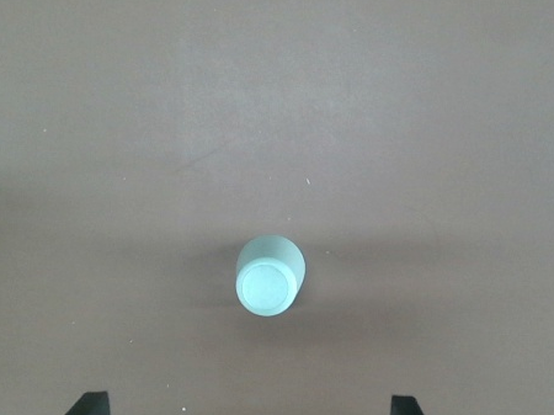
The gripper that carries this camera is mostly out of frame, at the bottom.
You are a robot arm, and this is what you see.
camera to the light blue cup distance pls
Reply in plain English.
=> I'd estimate 0.438 m.
